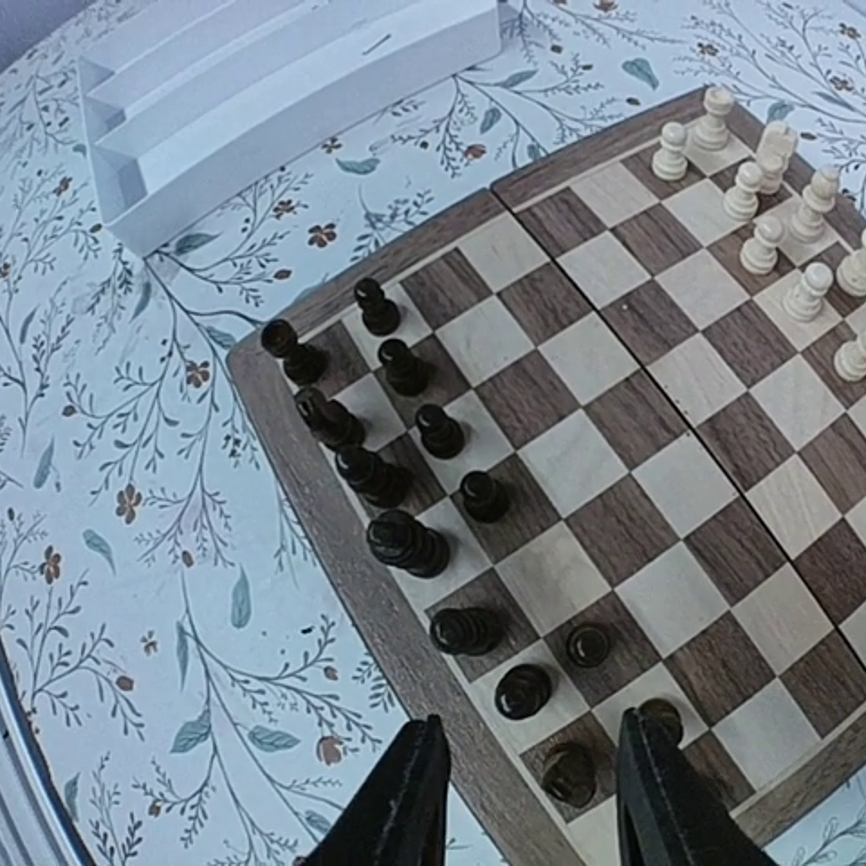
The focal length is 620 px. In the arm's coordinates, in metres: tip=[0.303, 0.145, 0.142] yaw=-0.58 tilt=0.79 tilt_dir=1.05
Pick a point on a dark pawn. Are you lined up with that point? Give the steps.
Dark pawn: at (524, 690)
Where the gripper would land, going straight down: (547, 693)
Offset right in the picture ≈ -0.007 m
Offset up in the picture ≈ 0.002 m
Picture right, in the arm's axes = (cos(yaw), sin(yaw)) = (cos(-0.58), sin(-0.58)) = (0.836, -0.548)
Picture up, in the arm's axes = (-sin(yaw), cos(yaw)) = (0.548, 0.836)
Move = offset right * picture right + offset up * picture up = -0.007 * (0.836, -0.548) + 0.002 * (0.548, 0.836) = (-0.005, 0.006) m
New position = tip + move = (0.303, 0.145) + (-0.005, 0.006) = (0.298, 0.151) m
Distance to move = sqrt((-0.005)^2 + 0.006^2) = 0.008 m
Lined up (within 0.02 m)? 0.008 < 0.02, so yes
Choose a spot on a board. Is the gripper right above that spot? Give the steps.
Board: at (704, 482)
Where the gripper would land, going straight down: (547, 693)
Offset right in the picture ≈ 0.058 m
Offset up in the picture ≈ 0.072 m
Picture right, in the arm's axes = (cos(yaw), sin(yaw)) = (cos(-0.58), sin(-0.58)) = (0.836, -0.548)
Picture up, in the arm's axes = (-sin(yaw), cos(yaw)) = (0.548, 0.836)
Move = offset right * picture right + offset up * picture up = 0.058 * (0.836, -0.548) + 0.072 * (0.548, 0.836) = (0.088, 0.028) m
New position = tip + move = (0.303, 0.145) + (0.088, 0.028) = (0.391, 0.173) m
Distance to move = sqrt(0.088^2 + 0.028^2) = 0.092 m
Lined up (within 0.02 m)? 0.092 >= 0.02, so no
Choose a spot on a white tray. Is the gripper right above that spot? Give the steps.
White tray: at (206, 94)
Where the gripper would land, going straight down: (547, 693)
Offset right in the picture ≈ -0.216 m
Offset up in the picture ≈ 0.348 m
Picture right, in the arm's axes = (cos(yaw), sin(yaw)) = (cos(-0.58), sin(-0.58)) = (0.836, -0.548)
Picture up, in the arm's axes = (-sin(yaw), cos(yaw)) = (0.548, 0.836)
Move = offset right * picture right + offset up * picture up = -0.216 * (0.836, -0.548) + 0.348 * (0.548, 0.836) = (0.010, 0.409) m
New position = tip + move = (0.303, 0.145) + (0.010, 0.409) = (0.313, 0.554) m
Distance to move = sqrt(0.010^2 + 0.409^2) = 0.409 m
Lined up (within 0.02 m)? 0.409 >= 0.02, so no
